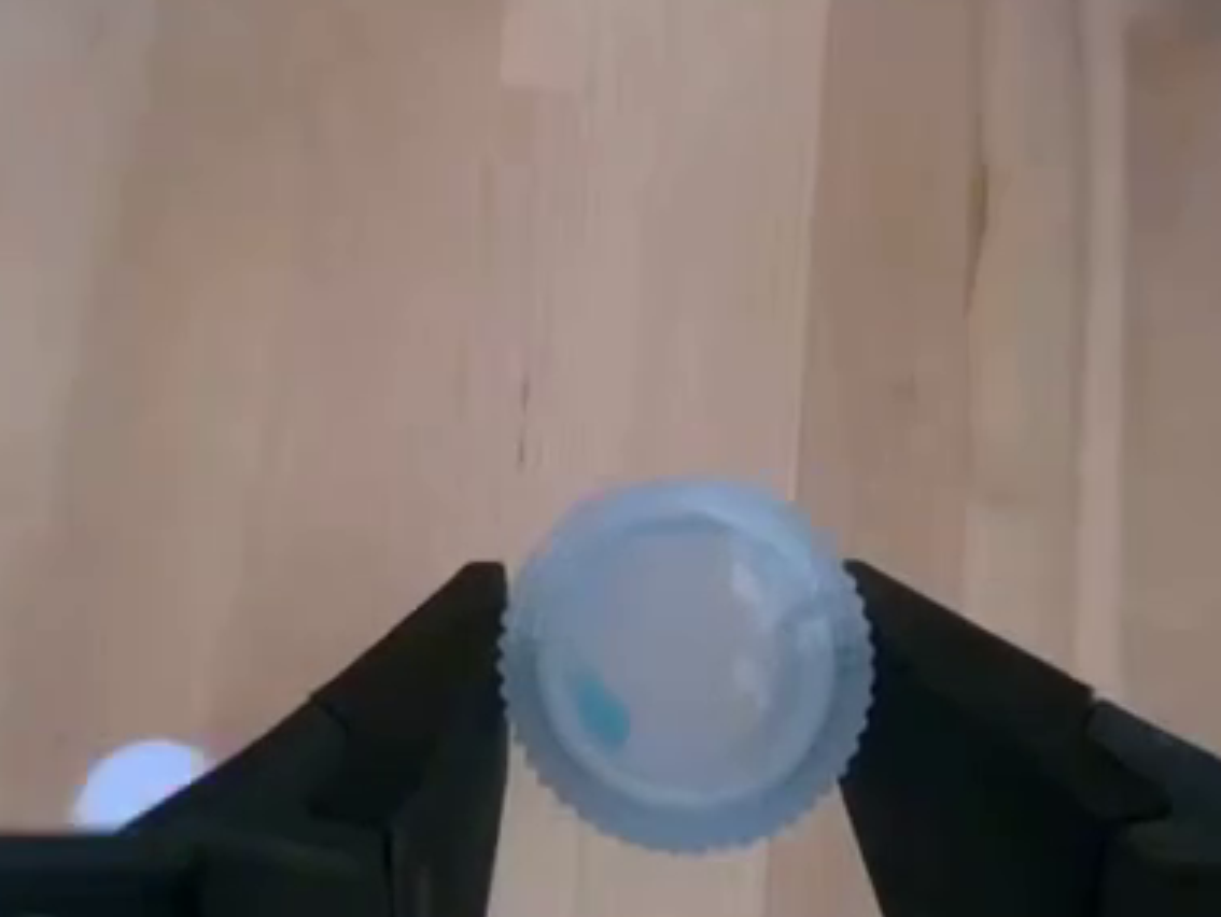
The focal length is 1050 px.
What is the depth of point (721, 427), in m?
0.286
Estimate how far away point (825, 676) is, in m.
0.088
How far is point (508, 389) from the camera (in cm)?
28.1
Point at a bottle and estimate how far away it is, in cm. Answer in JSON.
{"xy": [686, 660], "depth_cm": 8.9}
